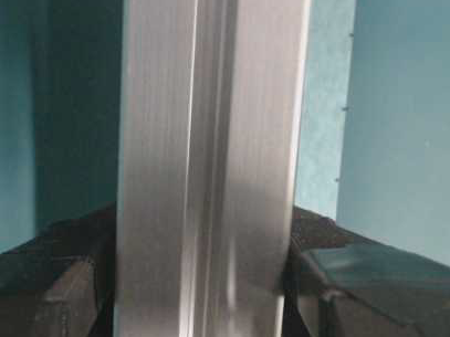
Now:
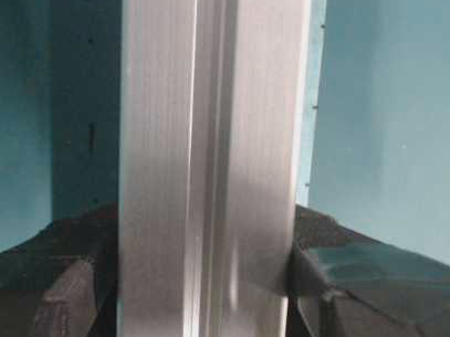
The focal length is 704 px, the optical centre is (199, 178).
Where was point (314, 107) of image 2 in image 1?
[343, 109]
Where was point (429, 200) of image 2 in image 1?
[447, 200]
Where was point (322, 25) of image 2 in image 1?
[350, 34]
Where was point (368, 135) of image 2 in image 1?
[392, 137]
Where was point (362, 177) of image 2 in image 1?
[384, 176]
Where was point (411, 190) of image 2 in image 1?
[430, 190]
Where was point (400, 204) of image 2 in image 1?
[420, 203]
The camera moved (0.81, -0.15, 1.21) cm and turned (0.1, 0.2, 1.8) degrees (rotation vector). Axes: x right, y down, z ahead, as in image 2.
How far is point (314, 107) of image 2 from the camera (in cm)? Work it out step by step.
Same point in image 1: (343, 109)
Lens distortion: small
Without the rotation = (343, 109) rotated by (-0.1, -0.2, -1.8) degrees = (338, 106)
Disparity in x = 338 - 314 = 24 px
Pixels from centre = 338 - 199 = 139 px
Depth = (focal length * move right - pixels from centre * move ahead) / disparity = (704 * 0.81 - 139 * 1.21) / 24 = (570.24 - 168.19) / 24 = 402.05 / 24 = 16.8 cm
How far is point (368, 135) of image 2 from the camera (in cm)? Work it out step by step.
Same point in image 1: (392, 137)
Lens distortion: small
Without the rotation = (392, 137) rotated by (-0.1, -0.2, -1.8) degrees = (388, 132)
Disparity in x = 388 - 368 = 20 px
Pixels from centre = 388 - 199 = 189 px
Depth = (focal length * move right - pixels from centre * move ahead) / disparity = (704 * 0.81 - 189 * 1.21) / 20 = (570.24 - 228.69) / 20 = 341.55 / 20 = 17.1 cm
